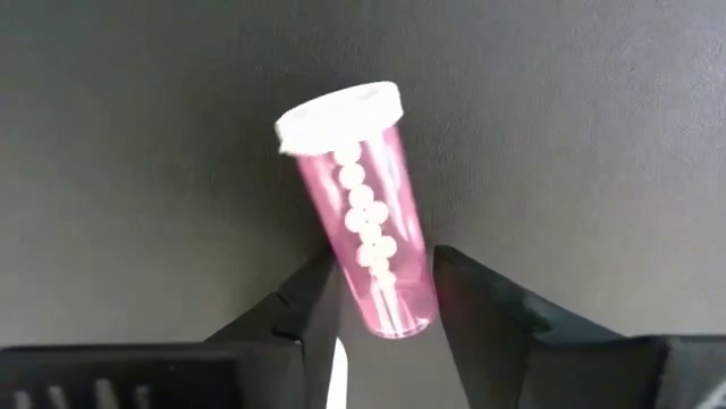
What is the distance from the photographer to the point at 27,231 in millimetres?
96

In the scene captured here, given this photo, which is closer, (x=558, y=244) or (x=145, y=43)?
(x=145, y=43)

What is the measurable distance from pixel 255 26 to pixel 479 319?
82 millimetres

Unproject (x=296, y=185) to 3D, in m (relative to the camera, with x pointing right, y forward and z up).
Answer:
(-0.018, 0.100, 0.005)

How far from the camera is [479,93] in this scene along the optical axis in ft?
0.317

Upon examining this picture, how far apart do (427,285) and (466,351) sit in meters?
0.023

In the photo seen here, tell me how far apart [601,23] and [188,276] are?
128mm

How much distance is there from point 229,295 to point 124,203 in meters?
0.038

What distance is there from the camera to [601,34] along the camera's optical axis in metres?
0.095

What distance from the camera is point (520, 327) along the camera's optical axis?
6.1 cm

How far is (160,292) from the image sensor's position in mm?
101

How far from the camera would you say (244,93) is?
90 millimetres

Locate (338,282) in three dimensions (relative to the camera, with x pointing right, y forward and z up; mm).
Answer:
(-6, 99, -21)

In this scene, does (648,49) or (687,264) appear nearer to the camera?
(648,49)

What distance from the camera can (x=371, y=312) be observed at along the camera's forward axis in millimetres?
100

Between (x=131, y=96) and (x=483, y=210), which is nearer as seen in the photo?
(x=131, y=96)

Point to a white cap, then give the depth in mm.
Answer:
(342, 118), 78 mm

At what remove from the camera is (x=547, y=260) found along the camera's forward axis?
0.118 metres
